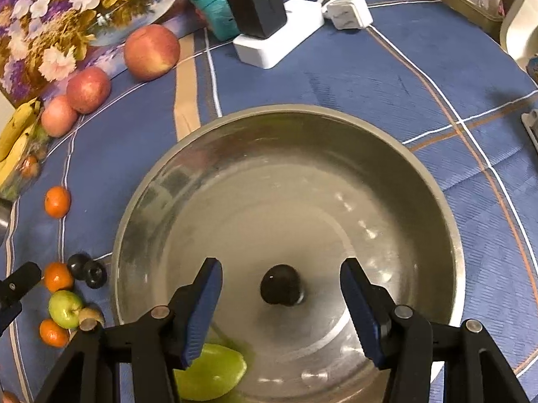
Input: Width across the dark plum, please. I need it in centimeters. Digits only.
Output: 2.5
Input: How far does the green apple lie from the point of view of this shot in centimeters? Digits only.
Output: 11.8
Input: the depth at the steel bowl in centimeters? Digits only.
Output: 13.2
